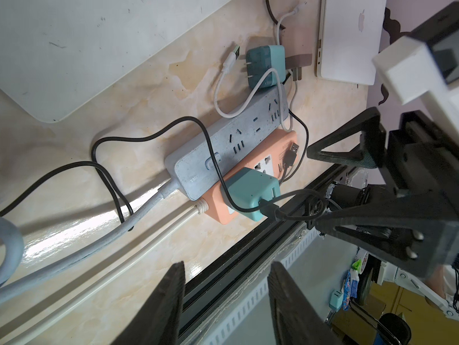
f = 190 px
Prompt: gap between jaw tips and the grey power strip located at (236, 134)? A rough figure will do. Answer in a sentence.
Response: From the end effector fingertips to the grey power strip located at (236, 134) it is 5 inches.

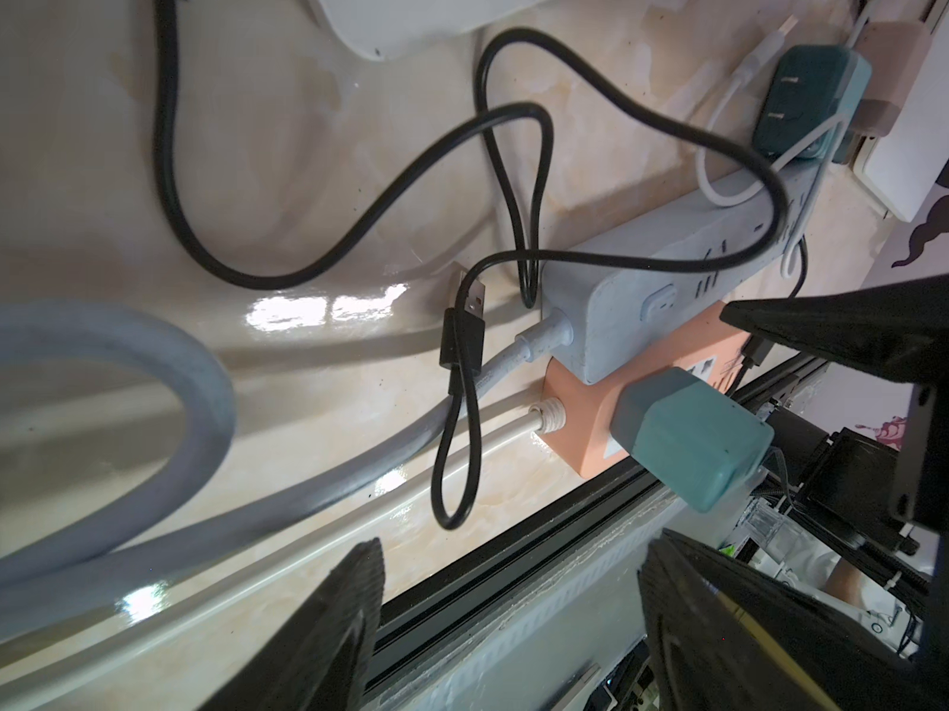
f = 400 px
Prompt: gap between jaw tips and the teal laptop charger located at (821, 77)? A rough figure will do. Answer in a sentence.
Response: From the end effector fingertips to the teal laptop charger located at (821, 77) it is 9 inches.

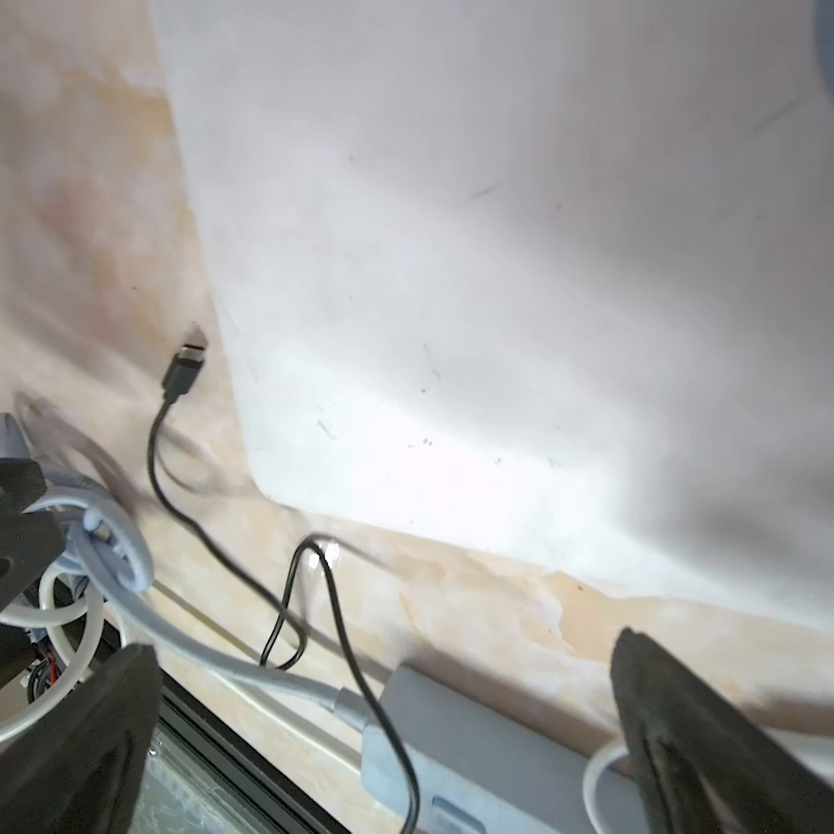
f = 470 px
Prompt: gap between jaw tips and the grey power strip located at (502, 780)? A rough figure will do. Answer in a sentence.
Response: From the end effector fingertips to the grey power strip located at (502, 780) it is 4 inches.

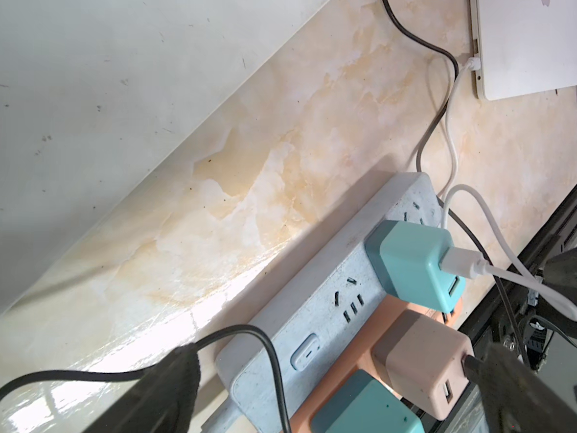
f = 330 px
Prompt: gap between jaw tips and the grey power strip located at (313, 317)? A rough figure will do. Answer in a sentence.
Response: From the end effector fingertips to the grey power strip located at (313, 317) it is 3 inches.

